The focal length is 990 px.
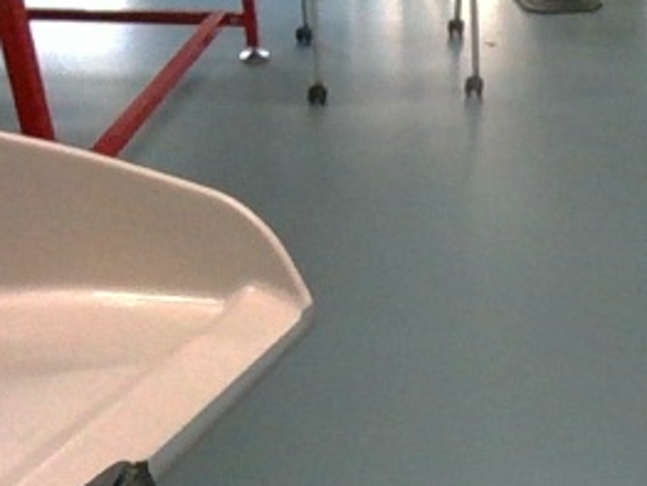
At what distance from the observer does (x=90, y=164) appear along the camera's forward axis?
30.5 cm

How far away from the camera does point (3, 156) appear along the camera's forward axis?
1.015 ft

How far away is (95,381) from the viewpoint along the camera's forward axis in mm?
272

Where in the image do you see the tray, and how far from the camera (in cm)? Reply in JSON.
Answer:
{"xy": [33, 307], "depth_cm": 30.4}

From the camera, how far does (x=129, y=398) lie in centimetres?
24.9

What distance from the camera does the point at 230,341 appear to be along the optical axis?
0.872 ft

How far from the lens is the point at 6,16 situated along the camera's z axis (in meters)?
1.667

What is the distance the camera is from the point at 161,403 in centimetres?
24.7
